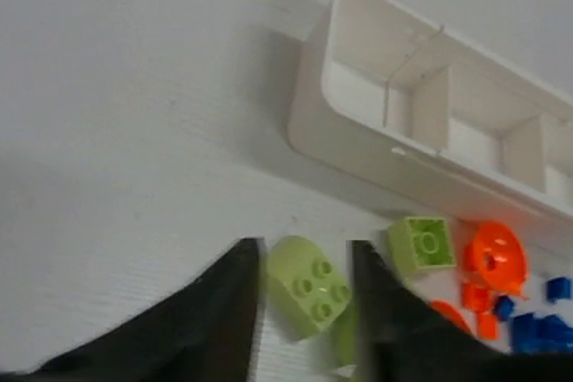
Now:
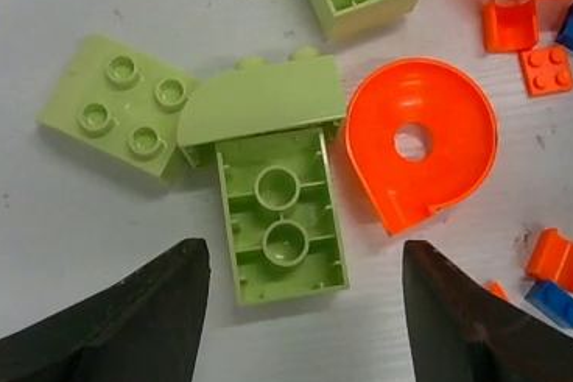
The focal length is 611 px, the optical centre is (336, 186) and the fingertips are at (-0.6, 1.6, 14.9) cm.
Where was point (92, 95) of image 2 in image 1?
[302, 274]
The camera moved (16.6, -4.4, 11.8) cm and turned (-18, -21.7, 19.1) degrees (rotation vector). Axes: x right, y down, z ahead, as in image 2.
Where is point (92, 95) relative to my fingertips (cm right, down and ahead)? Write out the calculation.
Match in image 1: (302, 274)
Lens distortion: small
Without the rotation = (302, 274) rotated by (18, 21.7, -19.1) degrees = (538, 47)
Shift in x = 538 − 92 = 446 px
Pixels from centre = 538 − 336 = 202 px
Depth = (focal length × move right − pixels from centre × move ahead) / shift = (611 × 16.6 − 202 × 11.8) / 446 = (10142.6 − 2383.6) / 446 = 7759 / 446 = 17.4 cm
Right of the camera = (x − centre x) × depth / focal length = (92 − 336) × 17.4 / 611 = -6.9 cm
Down from the camera = (y − centre y) × depth / focal length = (95 − 186) × 17.4 / 611 = -2.6 cm
Offset = (right, down, depth) − fingertips = (-6.9, -2.6, 17.4) − (-0.6, 1.6, 14.9) = (-6.3, -4.2, 2.5) cm
Would the fingertips close on that exact spot? no
